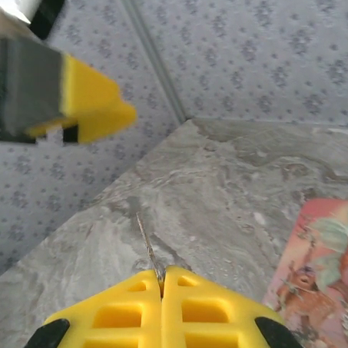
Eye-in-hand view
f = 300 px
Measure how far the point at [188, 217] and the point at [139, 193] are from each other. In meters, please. ~0.177 m
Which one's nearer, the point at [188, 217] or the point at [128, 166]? the point at [188, 217]
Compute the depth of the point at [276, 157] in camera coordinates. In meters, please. ~0.592 m
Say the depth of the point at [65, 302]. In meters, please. ~0.514 m
